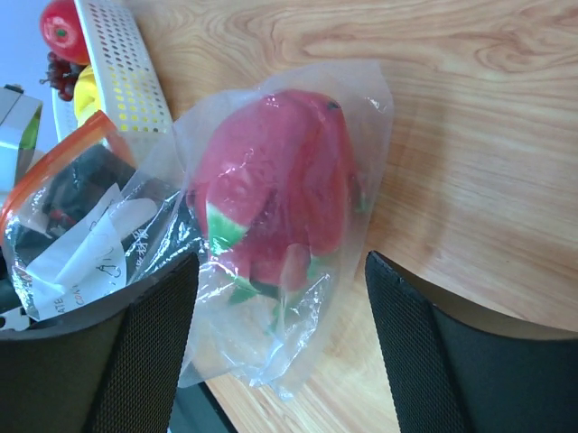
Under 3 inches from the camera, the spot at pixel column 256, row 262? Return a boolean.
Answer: False
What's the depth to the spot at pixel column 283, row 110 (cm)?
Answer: 15.1 centimeters
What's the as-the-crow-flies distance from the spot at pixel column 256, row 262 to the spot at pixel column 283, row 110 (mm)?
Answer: 67 millimeters
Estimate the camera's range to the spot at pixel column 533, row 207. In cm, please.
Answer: 14.8 centimeters
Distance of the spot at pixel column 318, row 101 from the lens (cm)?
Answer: 15.4 centimeters
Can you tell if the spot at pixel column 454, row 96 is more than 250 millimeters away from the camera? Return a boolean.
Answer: False
